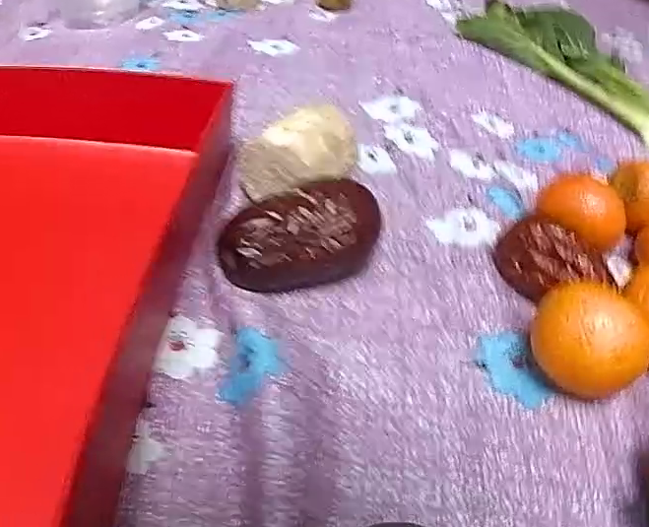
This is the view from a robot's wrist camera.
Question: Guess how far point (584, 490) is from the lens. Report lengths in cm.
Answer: 14.2

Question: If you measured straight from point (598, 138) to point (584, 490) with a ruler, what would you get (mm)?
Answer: 219

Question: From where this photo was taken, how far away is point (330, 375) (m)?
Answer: 0.164

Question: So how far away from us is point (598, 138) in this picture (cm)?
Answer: 30.0

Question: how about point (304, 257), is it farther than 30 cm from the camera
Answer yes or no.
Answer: no

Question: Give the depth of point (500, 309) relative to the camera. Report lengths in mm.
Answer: 191

